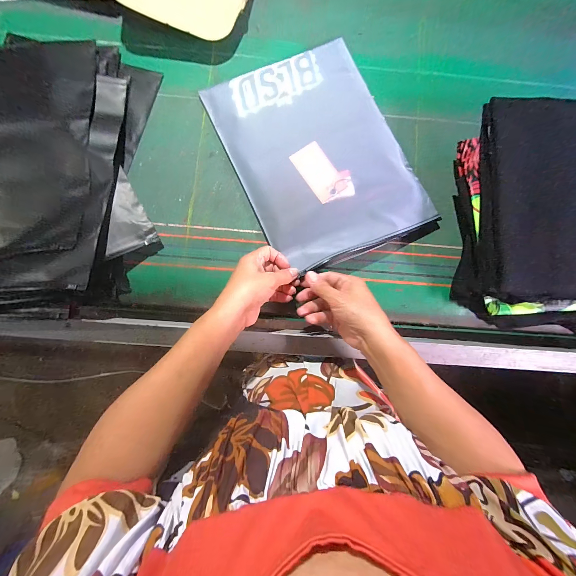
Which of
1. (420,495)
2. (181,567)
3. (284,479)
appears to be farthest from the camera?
(284,479)

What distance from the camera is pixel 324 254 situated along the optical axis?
37.8 cm

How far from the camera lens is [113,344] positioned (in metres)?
0.404

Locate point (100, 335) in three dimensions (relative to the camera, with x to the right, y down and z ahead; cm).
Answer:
(-29.6, 7.5, 41.1)

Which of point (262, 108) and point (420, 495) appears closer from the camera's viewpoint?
point (420, 495)

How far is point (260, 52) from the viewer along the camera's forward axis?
45.4 centimetres

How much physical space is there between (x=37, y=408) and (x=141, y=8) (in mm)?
571

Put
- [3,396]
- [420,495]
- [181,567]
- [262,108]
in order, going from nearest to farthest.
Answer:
[181,567] < [420,495] < [3,396] < [262,108]

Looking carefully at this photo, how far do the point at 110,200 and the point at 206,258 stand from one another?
152mm

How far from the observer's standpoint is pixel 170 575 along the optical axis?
0.175m

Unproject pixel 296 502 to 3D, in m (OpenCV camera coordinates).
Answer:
(0.007, 0.172, 0.208)

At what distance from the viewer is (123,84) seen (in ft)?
1.375

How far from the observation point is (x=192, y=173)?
0.413 meters

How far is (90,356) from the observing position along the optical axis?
1.234 feet

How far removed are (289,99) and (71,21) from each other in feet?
1.400

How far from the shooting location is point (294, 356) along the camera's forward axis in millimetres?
432

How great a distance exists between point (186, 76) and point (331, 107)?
248 millimetres

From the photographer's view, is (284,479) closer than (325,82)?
Yes

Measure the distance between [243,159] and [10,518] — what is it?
0.532 meters

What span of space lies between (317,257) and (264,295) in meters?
0.107

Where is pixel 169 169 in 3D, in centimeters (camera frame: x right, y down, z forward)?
(-18.6, -18.6, 40.9)

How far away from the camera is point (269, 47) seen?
45.7 centimetres

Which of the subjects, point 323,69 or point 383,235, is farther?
point 323,69
